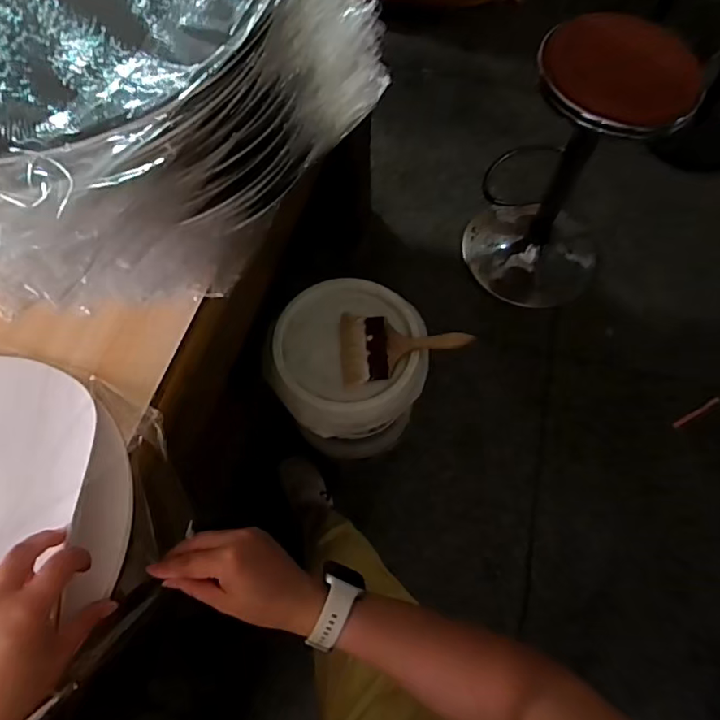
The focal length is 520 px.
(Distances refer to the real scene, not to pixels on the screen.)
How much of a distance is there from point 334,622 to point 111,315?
34.7 cm

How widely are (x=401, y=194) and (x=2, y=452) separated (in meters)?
1.272

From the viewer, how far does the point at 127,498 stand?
41.8 cm

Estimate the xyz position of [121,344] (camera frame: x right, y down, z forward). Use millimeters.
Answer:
(-224, -14, 485)

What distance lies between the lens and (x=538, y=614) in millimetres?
1106

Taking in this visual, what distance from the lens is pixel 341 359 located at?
839 mm

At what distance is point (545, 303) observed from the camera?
1.516 m

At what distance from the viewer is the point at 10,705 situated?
0.988ft

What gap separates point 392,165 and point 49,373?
1.394 meters

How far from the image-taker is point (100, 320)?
0.499 metres

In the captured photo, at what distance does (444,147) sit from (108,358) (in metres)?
1.503

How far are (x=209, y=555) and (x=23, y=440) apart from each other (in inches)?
7.50

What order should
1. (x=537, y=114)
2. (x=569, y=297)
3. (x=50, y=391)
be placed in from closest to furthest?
(x=50, y=391), (x=569, y=297), (x=537, y=114)

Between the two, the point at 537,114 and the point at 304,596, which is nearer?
the point at 304,596

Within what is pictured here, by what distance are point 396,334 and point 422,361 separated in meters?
0.068

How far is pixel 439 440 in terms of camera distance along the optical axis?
4.229 feet

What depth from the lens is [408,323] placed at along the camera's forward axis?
869 millimetres

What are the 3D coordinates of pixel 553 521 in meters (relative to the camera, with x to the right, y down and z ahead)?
(0.451, 0.375, 1.198)

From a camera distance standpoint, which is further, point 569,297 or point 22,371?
point 569,297

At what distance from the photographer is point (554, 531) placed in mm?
1184

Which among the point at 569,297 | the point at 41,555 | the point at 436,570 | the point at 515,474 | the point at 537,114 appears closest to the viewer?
the point at 41,555

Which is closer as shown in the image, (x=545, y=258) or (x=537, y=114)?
(x=545, y=258)

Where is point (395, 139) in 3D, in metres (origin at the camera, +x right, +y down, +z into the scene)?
(0.118, -0.738, 1.724)
